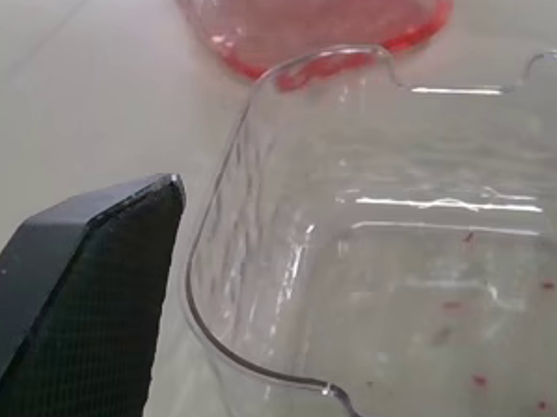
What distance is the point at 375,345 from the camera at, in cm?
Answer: 26.5 cm
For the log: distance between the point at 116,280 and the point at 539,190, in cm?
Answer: 26.6 cm
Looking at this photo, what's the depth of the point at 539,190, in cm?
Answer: 31.1 cm
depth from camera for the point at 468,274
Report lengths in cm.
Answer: 28.5 cm
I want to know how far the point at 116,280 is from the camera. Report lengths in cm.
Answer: 8.0 cm
